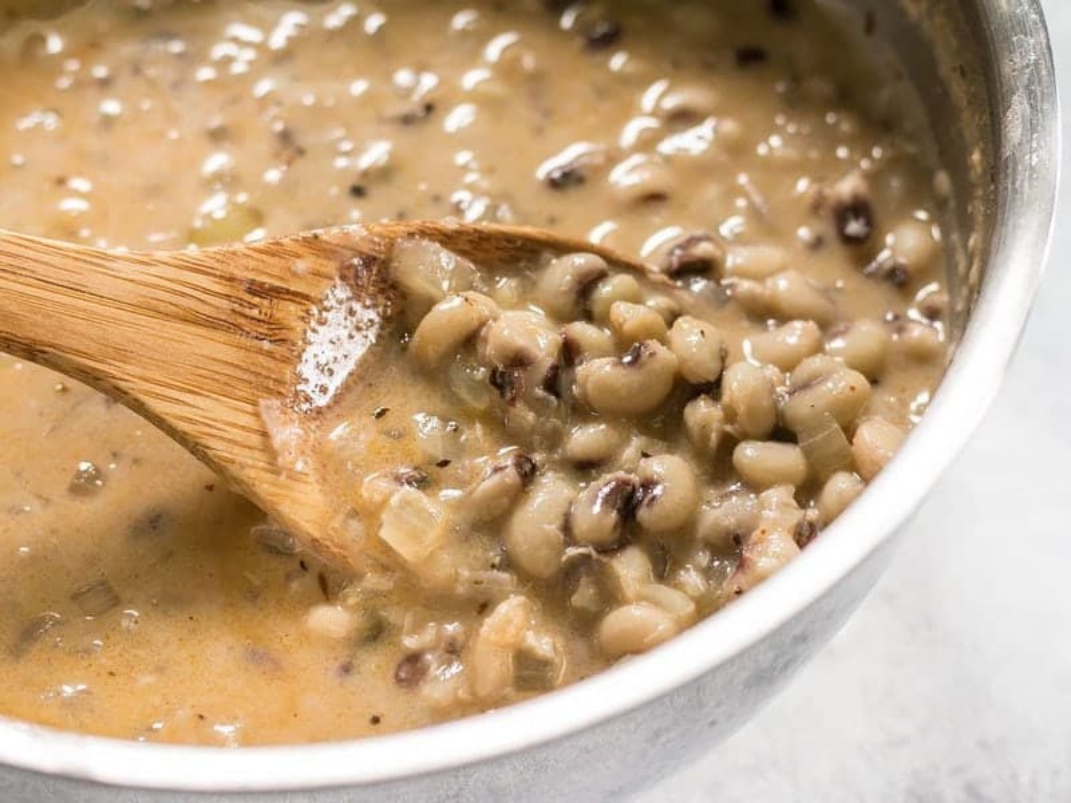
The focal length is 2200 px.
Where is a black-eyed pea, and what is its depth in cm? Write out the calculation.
Pixel: (540, 526)
Edges: (526, 573), (554, 474)
Span in pixels = √((554 − 526)² + (573 − 474)²) = 103 px
True span ≈ 1.2 cm
Distance from the camera = focal length × true span / span in pixels = 2200 × 1.2 / 103 = 25.6 cm
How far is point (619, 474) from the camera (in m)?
0.271
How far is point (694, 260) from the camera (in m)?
0.298
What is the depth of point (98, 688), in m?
0.268
